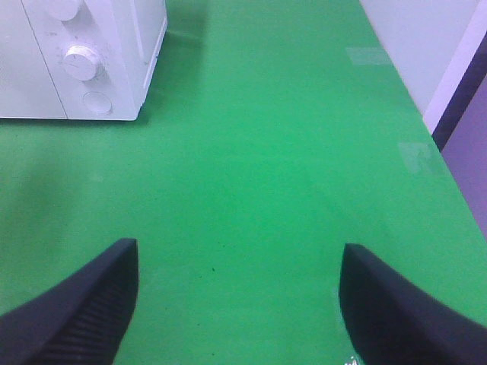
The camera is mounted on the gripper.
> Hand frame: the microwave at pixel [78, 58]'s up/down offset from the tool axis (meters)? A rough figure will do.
up by 0.03
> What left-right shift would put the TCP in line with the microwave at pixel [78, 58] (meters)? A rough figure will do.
left by 0.18
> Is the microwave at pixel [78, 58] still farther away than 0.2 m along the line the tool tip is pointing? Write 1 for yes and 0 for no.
1
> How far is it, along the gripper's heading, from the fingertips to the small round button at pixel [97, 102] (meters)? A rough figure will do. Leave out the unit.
0.39
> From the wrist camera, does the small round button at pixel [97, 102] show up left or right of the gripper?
left
